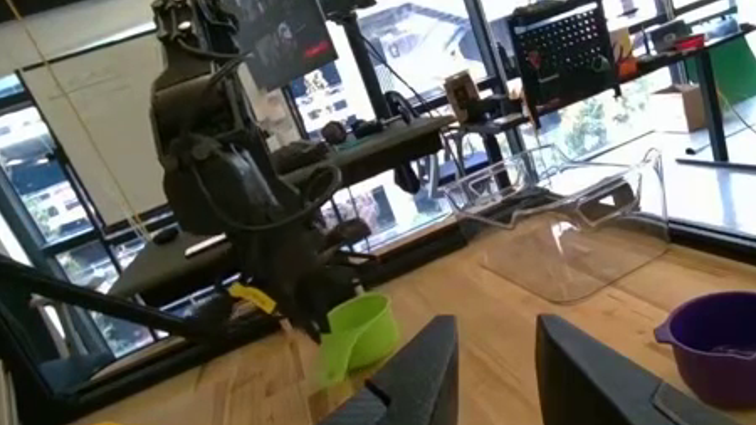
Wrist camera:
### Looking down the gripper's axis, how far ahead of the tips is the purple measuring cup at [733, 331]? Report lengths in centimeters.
23 centimeters in the pointing direction.

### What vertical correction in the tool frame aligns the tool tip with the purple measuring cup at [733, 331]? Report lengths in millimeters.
The gripper's vertical error to the purple measuring cup at [733, 331], expressed in its own frame, is 129 millimeters down.

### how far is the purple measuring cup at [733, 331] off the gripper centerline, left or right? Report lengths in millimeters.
Roughly 179 millimeters to the right for the purple measuring cup at [733, 331].

